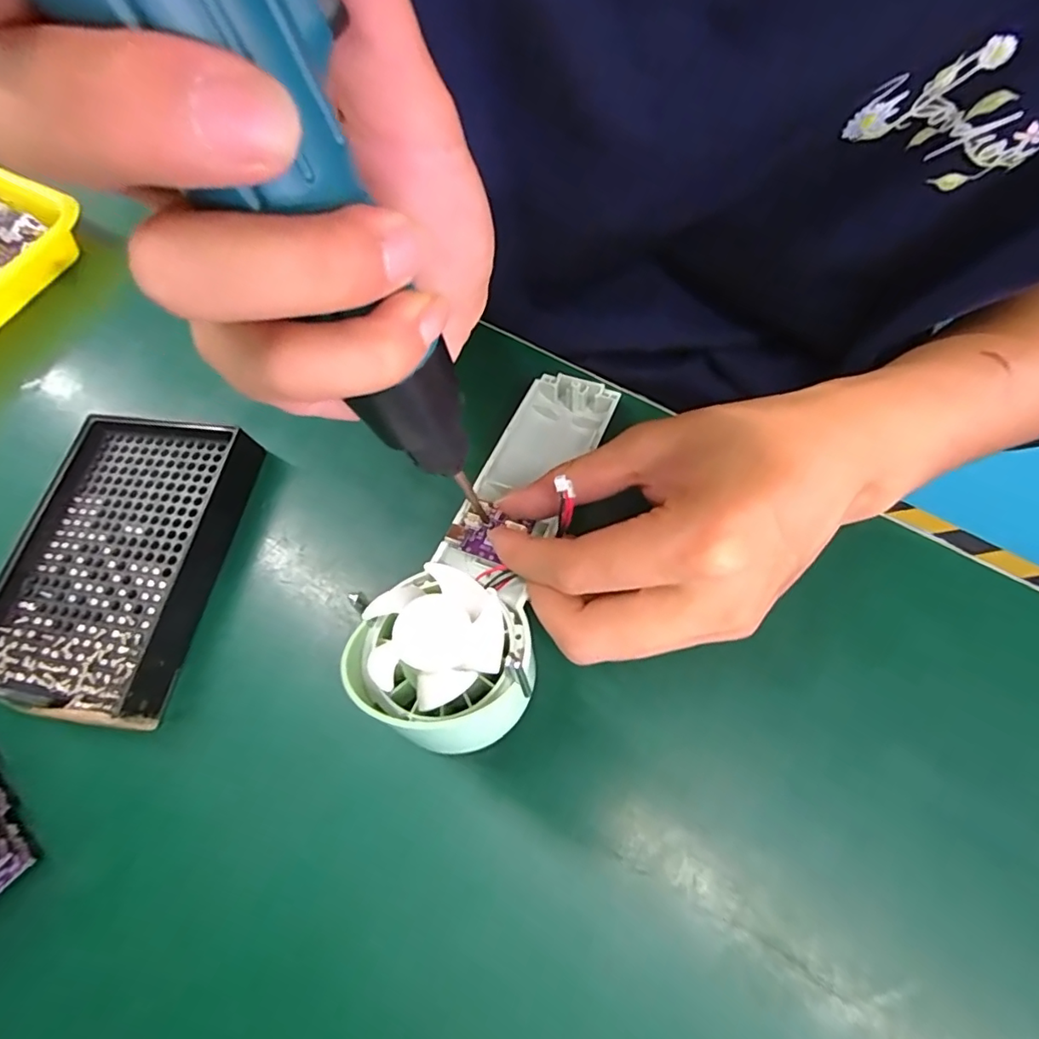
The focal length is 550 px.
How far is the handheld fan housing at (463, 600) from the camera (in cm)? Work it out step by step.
Edges: (544, 373), (433, 751)
Real span ≈ 16.1 cm
Span in the image = √((544 - 433)² + (751 - 373)²) = 394 px
Distance = focal length × real span / span in the image = 550 × 16.1 / 394 = 22.5 cm
